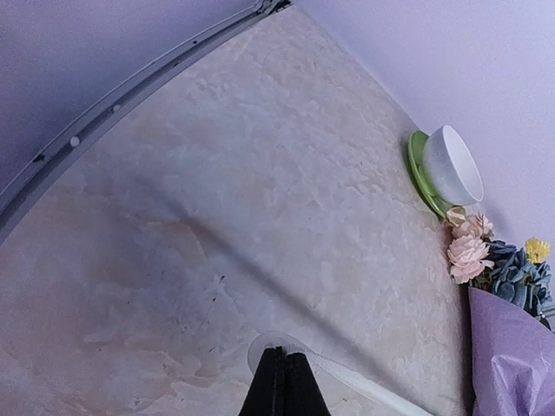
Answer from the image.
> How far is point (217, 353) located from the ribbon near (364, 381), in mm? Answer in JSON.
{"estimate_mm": 132}
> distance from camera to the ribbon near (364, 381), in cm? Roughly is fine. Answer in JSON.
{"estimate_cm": 22}
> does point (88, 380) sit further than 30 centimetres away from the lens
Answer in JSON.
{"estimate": false}
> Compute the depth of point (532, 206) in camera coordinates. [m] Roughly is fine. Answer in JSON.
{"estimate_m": 0.51}
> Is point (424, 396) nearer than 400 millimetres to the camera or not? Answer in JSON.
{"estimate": true}
